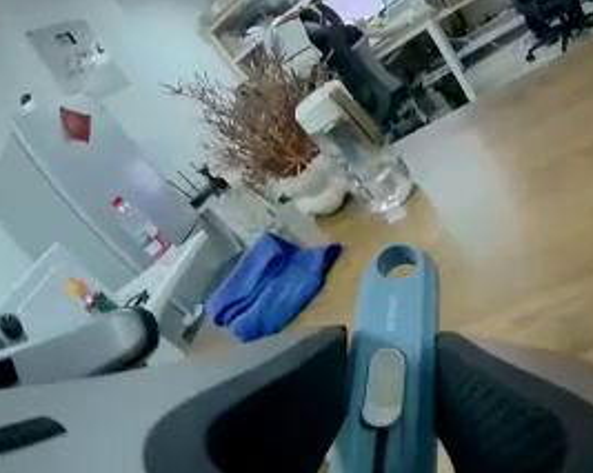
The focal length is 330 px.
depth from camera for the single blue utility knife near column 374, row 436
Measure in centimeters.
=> 9.3
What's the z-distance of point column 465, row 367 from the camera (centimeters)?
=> 8.0
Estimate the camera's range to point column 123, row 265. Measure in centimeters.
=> 140.7
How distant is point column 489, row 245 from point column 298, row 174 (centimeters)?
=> 29.7
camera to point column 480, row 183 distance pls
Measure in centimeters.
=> 29.6
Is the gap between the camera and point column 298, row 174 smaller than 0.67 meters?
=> yes
